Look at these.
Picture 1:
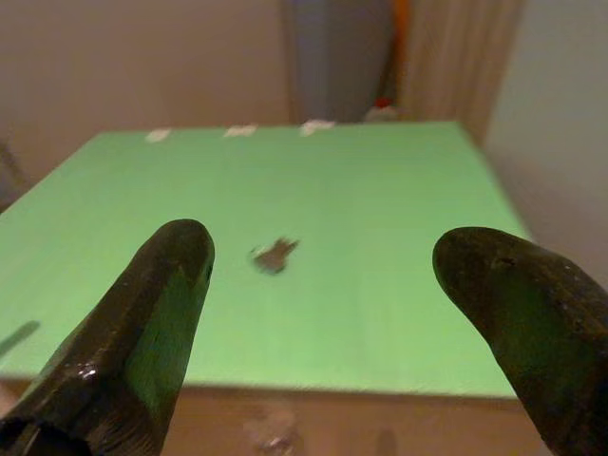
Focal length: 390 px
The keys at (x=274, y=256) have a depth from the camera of 36.6 centimetres.
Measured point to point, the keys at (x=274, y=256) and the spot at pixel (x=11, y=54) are 92.9 centimetres apart.
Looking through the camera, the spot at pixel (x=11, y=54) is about 87.4 centimetres away.
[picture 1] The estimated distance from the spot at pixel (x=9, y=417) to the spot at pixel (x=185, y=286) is 3.4 centimetres.
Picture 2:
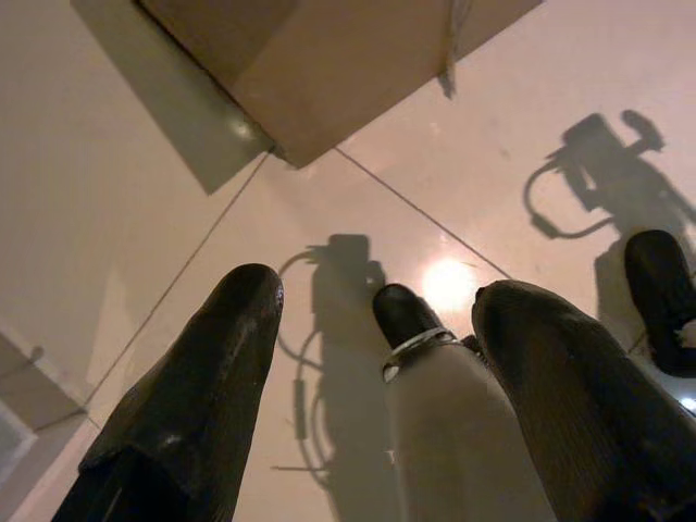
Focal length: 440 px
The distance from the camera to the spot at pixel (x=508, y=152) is 60.6 centimetres.
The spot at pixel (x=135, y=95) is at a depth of 65.9 centimetres.
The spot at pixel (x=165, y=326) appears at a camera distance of 65.1 centimetres.
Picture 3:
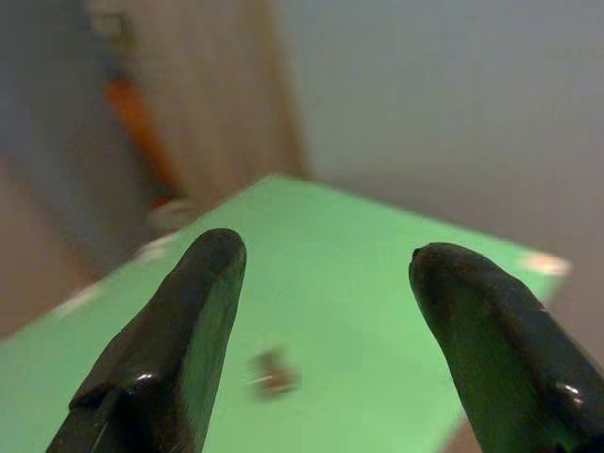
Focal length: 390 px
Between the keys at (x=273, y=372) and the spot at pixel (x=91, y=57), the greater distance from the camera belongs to the spot at pixel (x=91, y=57).
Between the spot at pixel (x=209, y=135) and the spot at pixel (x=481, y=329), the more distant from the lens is the spot at pixel (x=209, y=135).
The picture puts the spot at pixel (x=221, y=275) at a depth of 7.9 centimetres.
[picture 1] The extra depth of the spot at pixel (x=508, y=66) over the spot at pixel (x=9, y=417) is 38.3 centimetres.
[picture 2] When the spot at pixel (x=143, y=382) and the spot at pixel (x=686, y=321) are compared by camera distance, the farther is the spot at pixel (x=686, y=321).
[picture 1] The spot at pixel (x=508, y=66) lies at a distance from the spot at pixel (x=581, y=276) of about 45.0 centimetres.
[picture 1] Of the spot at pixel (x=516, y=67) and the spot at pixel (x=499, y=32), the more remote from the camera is the spot at pixel (x=499, y=32).
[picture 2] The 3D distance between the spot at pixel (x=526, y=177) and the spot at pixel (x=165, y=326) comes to 55.9 centimetres.
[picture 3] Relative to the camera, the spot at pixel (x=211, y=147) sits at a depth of 75.3 centimetres.
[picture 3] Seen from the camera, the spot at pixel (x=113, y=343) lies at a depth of 6.2 centimetres.
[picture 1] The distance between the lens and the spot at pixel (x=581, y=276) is 6.9 centimetres.
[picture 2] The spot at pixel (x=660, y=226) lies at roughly 58.4 centimetres from the camera.
